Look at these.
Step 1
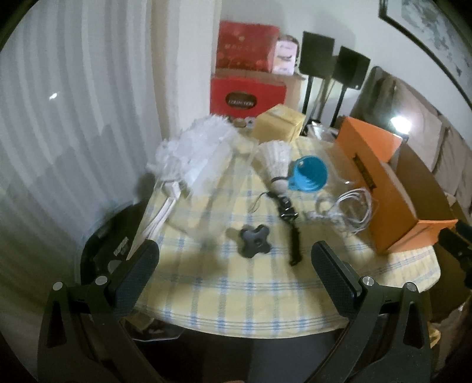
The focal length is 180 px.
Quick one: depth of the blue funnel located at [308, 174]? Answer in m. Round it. 0.31 m
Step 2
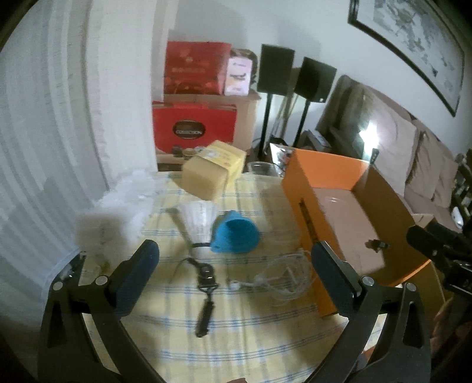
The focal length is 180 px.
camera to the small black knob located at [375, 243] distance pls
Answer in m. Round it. 0.29 m
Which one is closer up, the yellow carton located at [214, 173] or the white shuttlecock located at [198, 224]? The white shuttlecock
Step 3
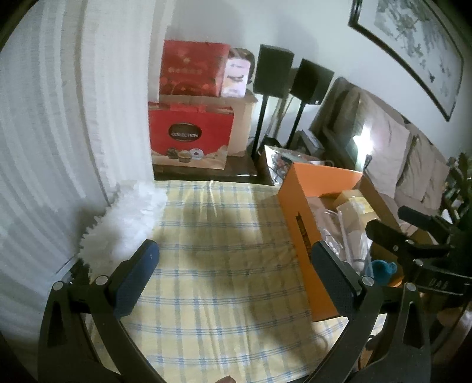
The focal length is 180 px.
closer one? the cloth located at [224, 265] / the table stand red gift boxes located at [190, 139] The cloth
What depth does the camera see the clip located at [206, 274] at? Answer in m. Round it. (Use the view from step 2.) 0.23 m
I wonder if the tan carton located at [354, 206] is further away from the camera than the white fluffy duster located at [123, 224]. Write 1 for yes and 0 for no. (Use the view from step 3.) 1
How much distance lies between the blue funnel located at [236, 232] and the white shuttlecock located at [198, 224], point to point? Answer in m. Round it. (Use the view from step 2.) 0.06 m
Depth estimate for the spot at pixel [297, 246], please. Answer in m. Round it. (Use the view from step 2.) 0.29 m
